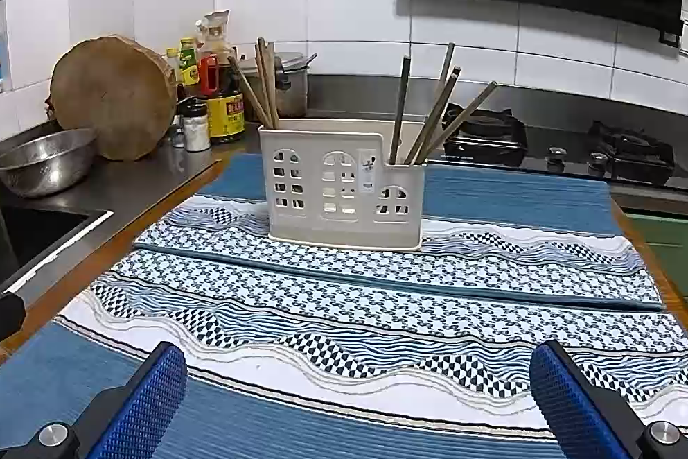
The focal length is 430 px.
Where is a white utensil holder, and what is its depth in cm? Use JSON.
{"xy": [334, 190], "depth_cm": 48.8}
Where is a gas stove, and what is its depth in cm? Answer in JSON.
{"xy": [604, 152], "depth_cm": 94.7}
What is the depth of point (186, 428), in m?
0.284
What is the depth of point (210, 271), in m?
0.474
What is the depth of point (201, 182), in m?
0.760
